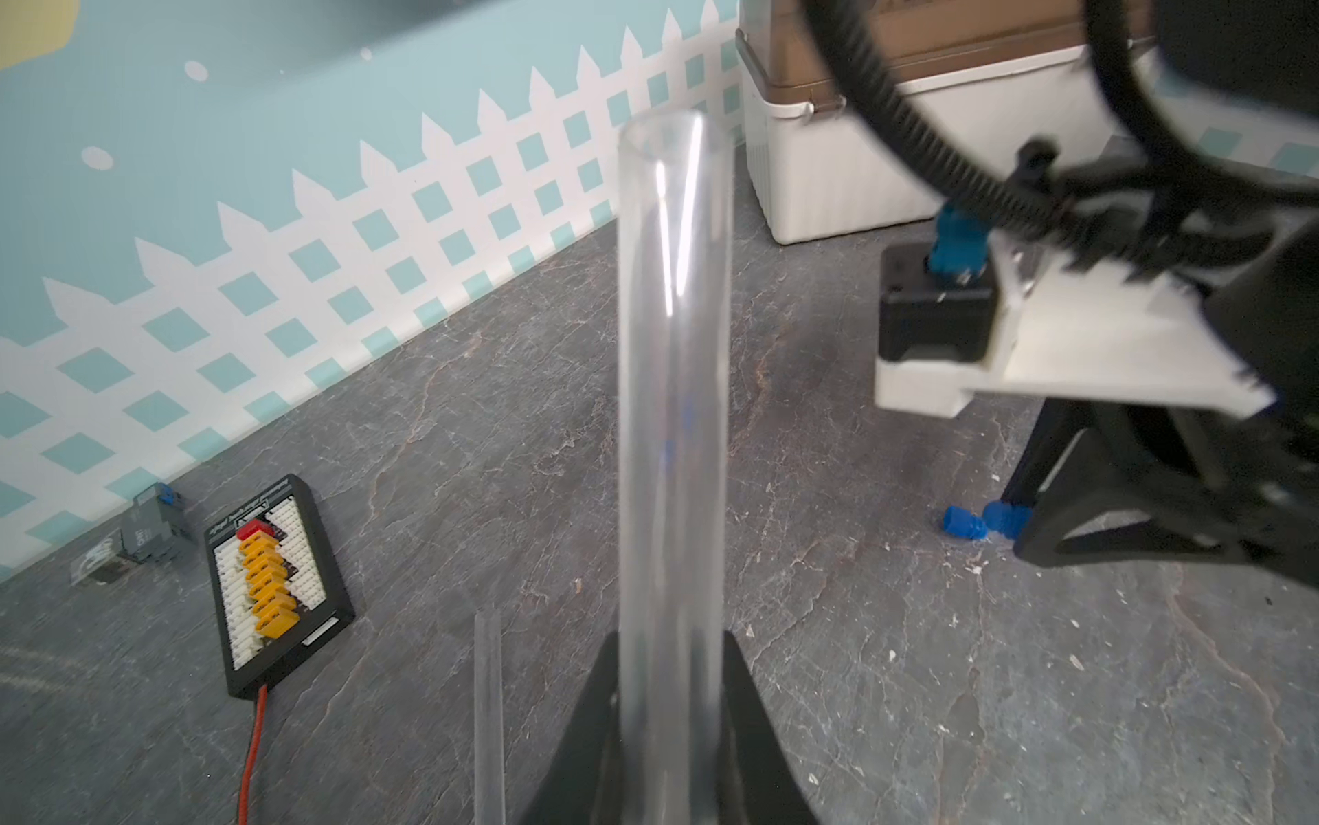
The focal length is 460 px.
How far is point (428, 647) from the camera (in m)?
0.29
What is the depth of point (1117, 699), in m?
0.22
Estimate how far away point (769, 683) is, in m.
0.25
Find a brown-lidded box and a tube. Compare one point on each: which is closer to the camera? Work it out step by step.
Brown-lidded box: pixel (931, 36), depth ~ 36.0 cm
Tube: pixel (666, 691), depth ~ 6.8 cm
Comparison: 6.8 < 36.0
Closer: tube
